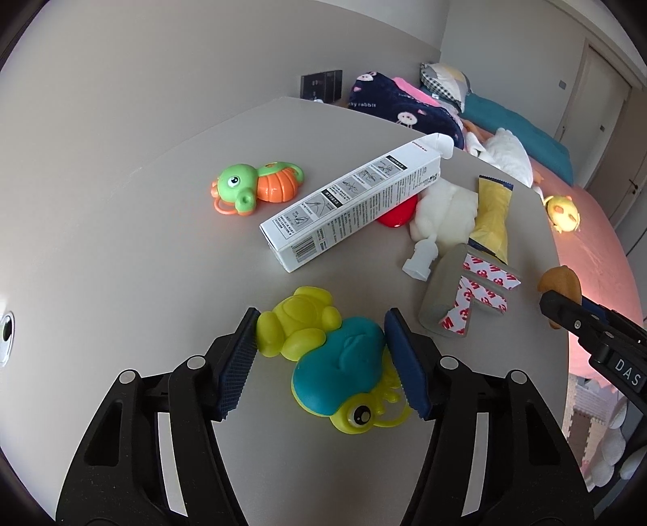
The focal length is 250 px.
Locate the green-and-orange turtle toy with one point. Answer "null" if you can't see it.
(255, 186)

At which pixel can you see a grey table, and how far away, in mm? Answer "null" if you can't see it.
(121, 251), 157 millimeters

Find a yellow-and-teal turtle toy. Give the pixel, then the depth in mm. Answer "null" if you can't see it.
(328, 360), 94 millimeters

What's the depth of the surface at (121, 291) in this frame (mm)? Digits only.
136

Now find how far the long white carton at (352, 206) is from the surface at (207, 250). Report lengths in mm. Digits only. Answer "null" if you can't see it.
105

